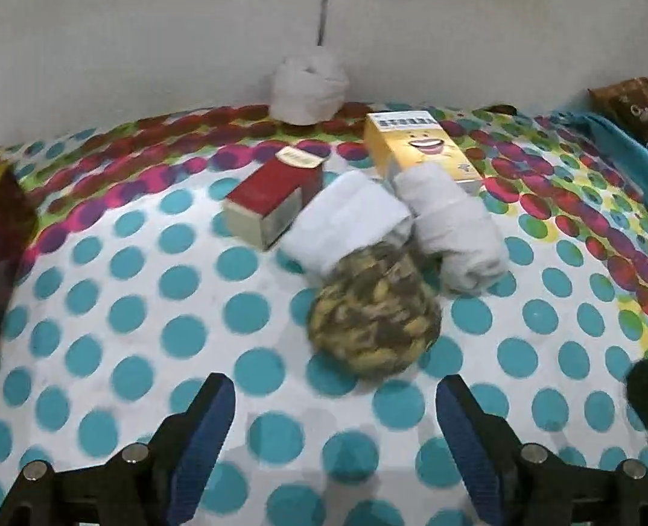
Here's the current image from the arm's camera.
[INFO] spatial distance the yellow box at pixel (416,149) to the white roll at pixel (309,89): 0.100 m
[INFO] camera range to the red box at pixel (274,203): 0.196 m
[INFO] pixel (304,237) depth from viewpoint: 0.180 m
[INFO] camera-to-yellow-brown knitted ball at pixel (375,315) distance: 0.134 m
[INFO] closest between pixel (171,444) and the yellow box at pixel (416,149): Pixel (171,444)
